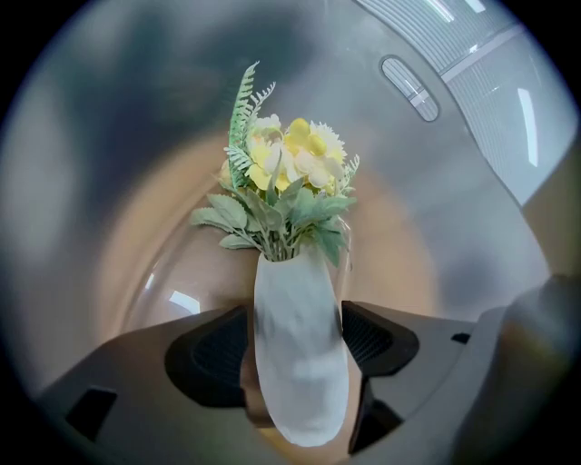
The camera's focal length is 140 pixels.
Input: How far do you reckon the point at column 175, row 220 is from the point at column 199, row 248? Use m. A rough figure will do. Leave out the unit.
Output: 0.04
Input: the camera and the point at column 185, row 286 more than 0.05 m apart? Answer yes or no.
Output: yes
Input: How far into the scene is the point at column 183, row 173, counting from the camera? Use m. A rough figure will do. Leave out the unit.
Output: 0.13
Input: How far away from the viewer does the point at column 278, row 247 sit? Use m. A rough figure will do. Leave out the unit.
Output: 0.10
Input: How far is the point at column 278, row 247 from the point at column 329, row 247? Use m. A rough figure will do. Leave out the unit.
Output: 0.04
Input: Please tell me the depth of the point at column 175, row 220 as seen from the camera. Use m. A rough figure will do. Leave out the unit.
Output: 0.11
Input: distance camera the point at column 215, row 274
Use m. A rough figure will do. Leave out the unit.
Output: 0.12
